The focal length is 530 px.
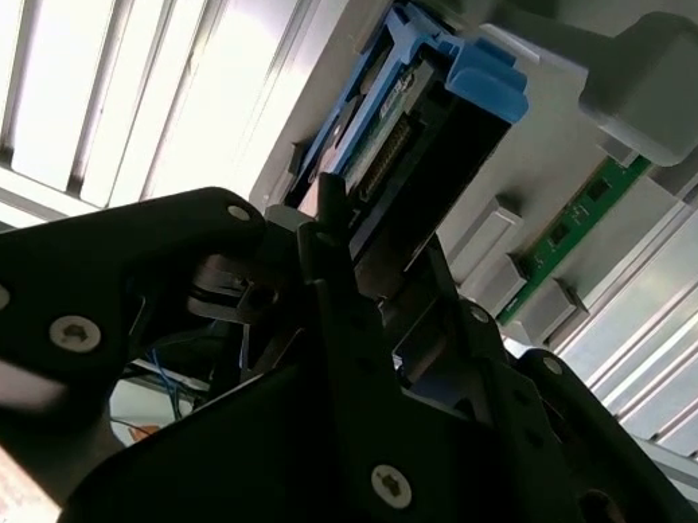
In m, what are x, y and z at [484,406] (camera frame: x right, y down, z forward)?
(0.024, 0.026, 0.094)

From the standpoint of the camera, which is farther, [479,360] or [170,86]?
[170,86]

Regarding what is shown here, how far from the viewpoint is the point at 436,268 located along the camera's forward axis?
139 mm

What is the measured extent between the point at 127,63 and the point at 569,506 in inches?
10.72

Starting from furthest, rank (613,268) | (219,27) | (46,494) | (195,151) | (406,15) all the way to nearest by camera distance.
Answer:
(613,268) → (195,151) → (219,27) → (406,15) → (46,494)

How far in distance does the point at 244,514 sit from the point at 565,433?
7.5 centimetres

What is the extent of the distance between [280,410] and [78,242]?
42 mm

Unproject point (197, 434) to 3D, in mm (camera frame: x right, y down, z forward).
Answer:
(-20, 23, 68)

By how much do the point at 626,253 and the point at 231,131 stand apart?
0.235 meters

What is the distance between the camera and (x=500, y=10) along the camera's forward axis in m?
0.246

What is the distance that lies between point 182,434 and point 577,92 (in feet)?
0.855

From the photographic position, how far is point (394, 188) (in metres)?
0.133

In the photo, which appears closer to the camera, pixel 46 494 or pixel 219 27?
pixel 46 494

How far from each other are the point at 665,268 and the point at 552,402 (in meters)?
0.256

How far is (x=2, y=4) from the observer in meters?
0.249

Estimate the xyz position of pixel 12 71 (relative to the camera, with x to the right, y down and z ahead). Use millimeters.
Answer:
(-173, -98, 265)

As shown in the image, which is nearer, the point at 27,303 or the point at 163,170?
the point at 27,303

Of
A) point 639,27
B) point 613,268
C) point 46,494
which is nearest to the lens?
point 46,494

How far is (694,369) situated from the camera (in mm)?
366

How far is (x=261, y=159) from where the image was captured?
29.0cm

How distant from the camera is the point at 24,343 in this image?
0.208ft

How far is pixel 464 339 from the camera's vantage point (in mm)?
114

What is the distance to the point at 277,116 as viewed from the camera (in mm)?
278
